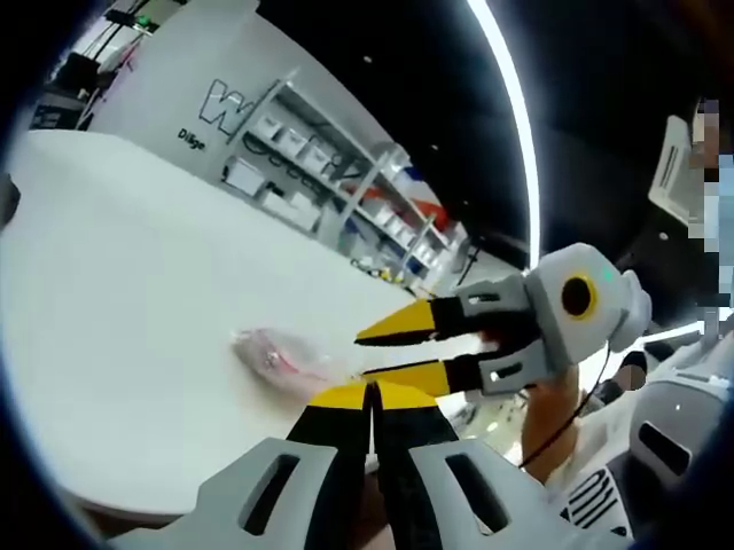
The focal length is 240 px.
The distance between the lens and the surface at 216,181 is 2.04 m.
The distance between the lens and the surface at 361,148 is 2.77 m.
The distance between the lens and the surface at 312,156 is 2.45 m.
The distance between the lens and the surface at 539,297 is 0.16 m.
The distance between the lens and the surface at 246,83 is 1.81 m.
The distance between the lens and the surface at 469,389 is 0.15 m.
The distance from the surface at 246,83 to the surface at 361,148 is 1.70 m.
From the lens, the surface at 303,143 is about 2.29 m away.
